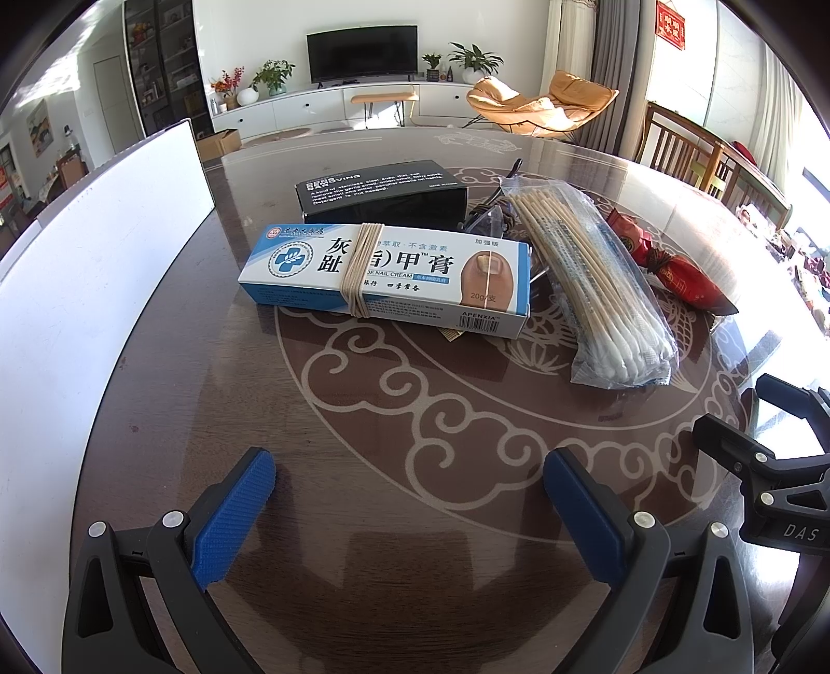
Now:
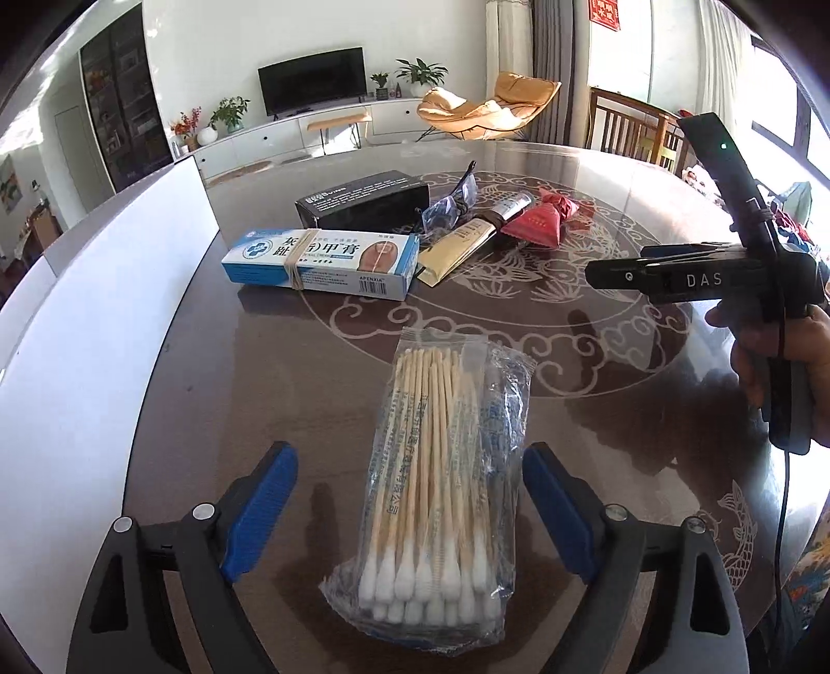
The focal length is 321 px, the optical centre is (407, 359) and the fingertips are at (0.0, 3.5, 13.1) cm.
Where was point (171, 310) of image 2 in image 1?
[137, 310]
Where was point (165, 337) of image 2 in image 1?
[123, 348]
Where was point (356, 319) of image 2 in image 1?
[336, 377]
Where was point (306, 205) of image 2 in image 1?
[303, 193]
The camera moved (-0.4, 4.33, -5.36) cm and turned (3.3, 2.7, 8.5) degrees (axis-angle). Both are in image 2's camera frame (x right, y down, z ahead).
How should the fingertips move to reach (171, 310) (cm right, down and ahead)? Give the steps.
Same point in image 1: (137, 310)
Lens distortion: too large to triangulate
Depth by eye ≈ 20.3 cm
Right of the camera ≈ -18.9 cm
Down from the camera ≈ -4.0 cm
Offset = (right, down, depth) - fingertips = (-18.9, -4.0, 20.3) - (0.0, 3.5, 13.1) = (-18.9, -7.5, 7.2) cm
Would closing now pinch that exact spot? no
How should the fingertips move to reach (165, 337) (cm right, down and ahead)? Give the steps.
Same point in image 1: (123, 348)
Lens distortion: too large to triangulate
Depth by eye ≈ 18.9 cm
Right of the camera ≈ -18.0 cm
Down from the camera ≈ -1.6 cm
Offset = (right, down, depth) - fingertips = (-18.0, -1.6, 18.9) - (0.0, 3.5, 13.1) = (-18.0, -5.1, 5.8) cm
Would closing now pinch that exact spot? no
